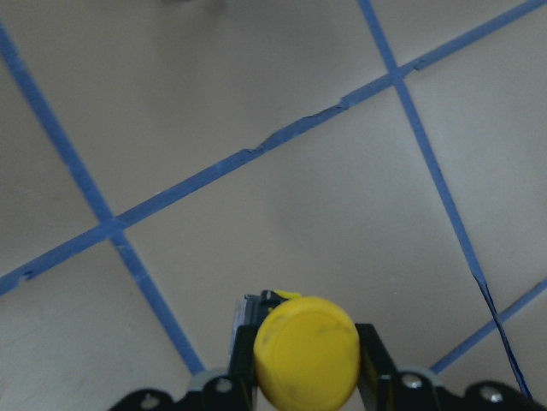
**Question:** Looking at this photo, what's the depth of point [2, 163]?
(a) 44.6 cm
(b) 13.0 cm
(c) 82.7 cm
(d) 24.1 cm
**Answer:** d

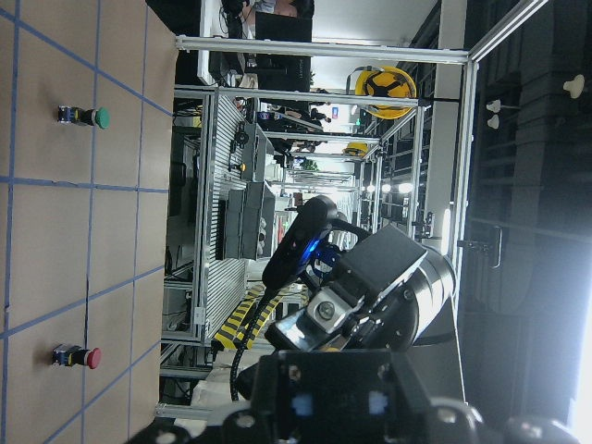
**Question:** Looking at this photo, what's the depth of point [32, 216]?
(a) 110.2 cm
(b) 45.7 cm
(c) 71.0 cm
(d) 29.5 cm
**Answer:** c

